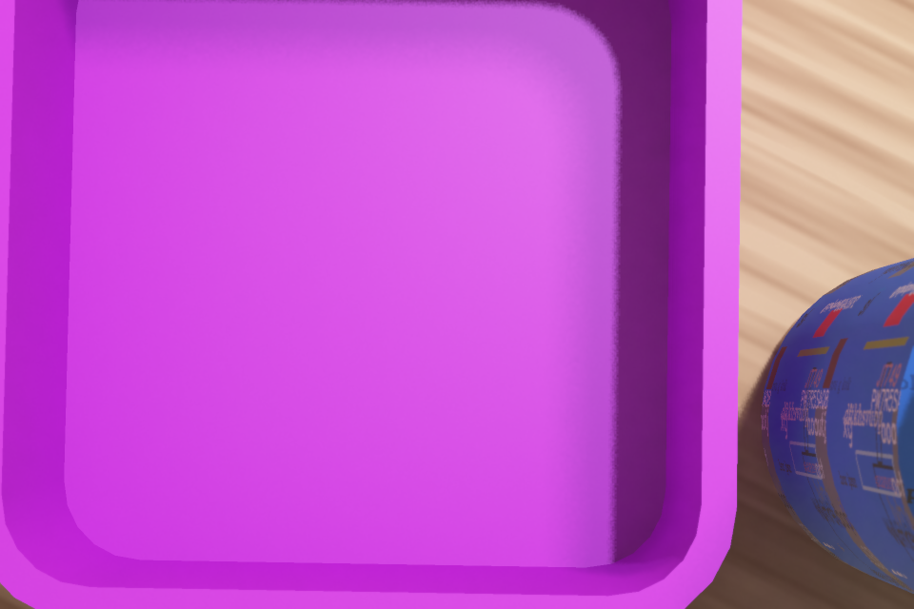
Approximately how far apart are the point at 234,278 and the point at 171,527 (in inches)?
2.15

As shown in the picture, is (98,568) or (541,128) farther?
(541,128)

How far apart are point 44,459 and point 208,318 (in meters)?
0.047

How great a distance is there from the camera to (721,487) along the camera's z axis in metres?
0.364

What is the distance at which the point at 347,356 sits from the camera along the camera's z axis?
16.69 inches

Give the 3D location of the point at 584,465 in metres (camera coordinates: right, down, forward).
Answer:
(0.027, 0.034, 0.423)

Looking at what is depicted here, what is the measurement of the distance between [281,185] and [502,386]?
64 mm

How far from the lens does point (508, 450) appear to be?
42.3cm

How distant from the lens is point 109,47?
0.427 meters

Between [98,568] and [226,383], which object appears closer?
[98,568]

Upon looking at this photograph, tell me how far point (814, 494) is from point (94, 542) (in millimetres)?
153

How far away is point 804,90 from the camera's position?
0.430m

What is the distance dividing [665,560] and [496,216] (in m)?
0.088

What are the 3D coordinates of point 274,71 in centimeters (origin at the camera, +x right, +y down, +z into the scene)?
(-3.9, -5.0, 42.6)

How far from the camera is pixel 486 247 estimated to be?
1.394 ft

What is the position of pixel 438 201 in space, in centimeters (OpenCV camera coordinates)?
(-0.4, -2.2, 42.5)

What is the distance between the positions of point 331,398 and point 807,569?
10.8 cm

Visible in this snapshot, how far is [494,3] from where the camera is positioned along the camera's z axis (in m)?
0.427

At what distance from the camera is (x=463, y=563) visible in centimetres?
42.2

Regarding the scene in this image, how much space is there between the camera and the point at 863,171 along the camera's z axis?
429 mm
